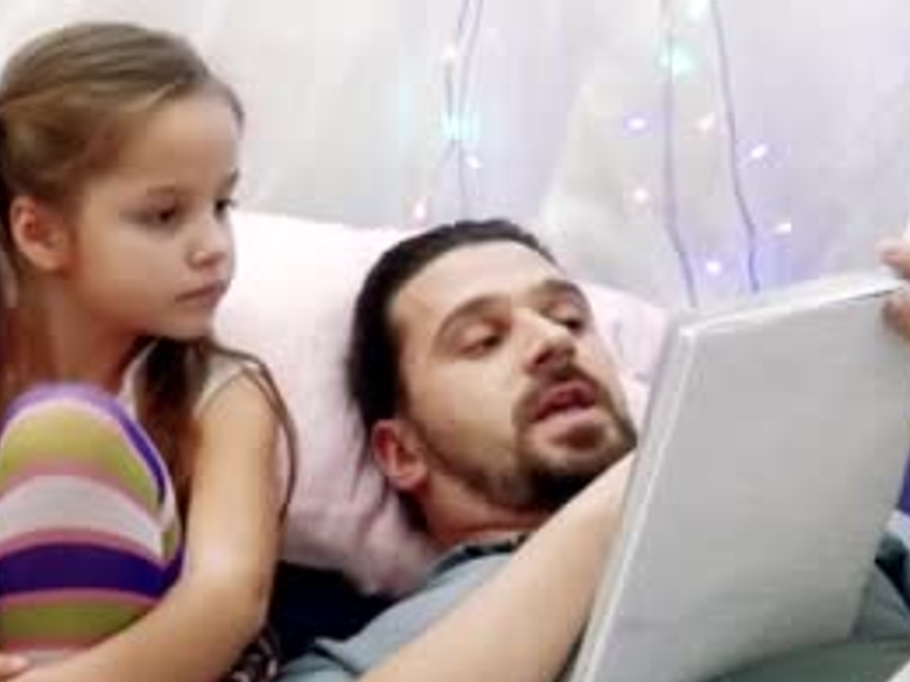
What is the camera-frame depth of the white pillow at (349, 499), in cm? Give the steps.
Opposite edges: (213, 328), (667, 328)
Real size across the line of sight ≈ 31.2 cm
Size in pixels = 667 - 213 = 454 px
Focal length ≈ 1930 px
Distance from the camera = focal length × real size / size in pixels = 1930 × 31.2 / 454 = 132.6 cm
